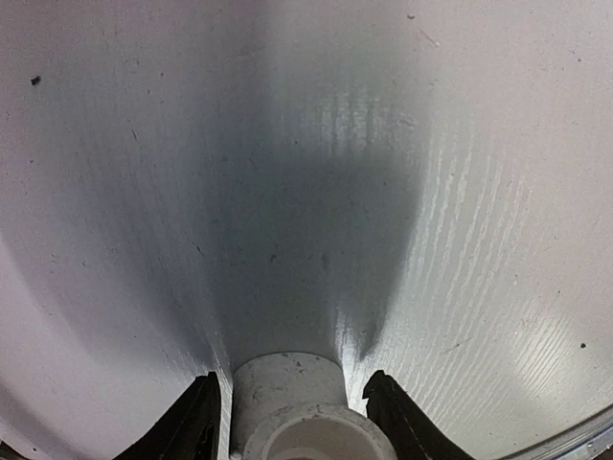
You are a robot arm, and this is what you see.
The camera sees the spot at (530, 432) at a depth of 0.181m.
Checking the spot at (385, 29) against the spot at (111, 345), the one with less depth is the spot at (385, 29).
The estimated distance from the spot at (66, 241) to the spot at (111, 345) is 0.043m.
In the real scene, the spot at (530, 432) and the spot at (361, 213) are separated by 0.269m, point to point.
